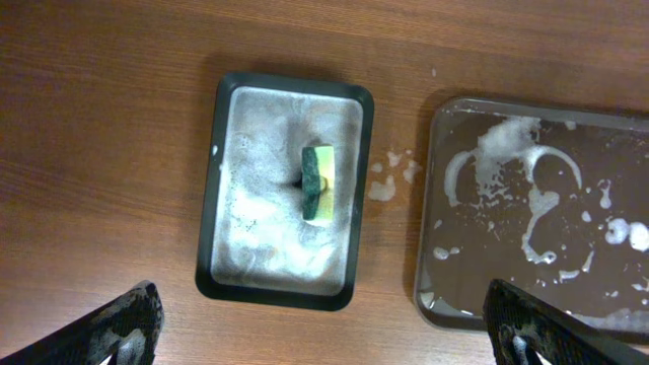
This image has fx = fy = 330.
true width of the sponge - 3.7 centimeters
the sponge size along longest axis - 9.2 centimeters
